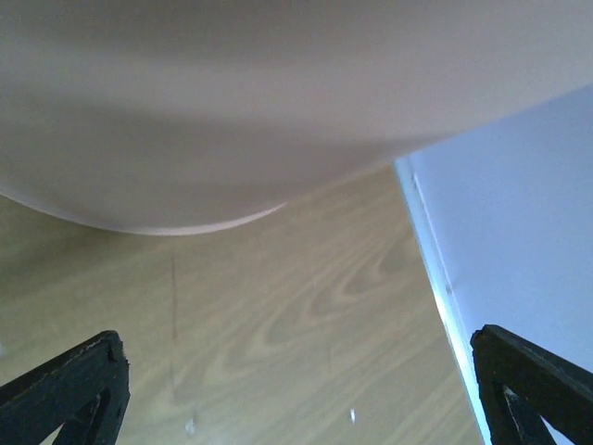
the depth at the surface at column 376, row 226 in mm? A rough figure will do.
Around 212 millimetres

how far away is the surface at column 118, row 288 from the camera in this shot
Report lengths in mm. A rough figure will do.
Around 138 millimetres

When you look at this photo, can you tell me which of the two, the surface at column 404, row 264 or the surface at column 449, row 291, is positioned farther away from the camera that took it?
The surface at column 449, row 291

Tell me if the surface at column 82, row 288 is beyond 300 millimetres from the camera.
Nope

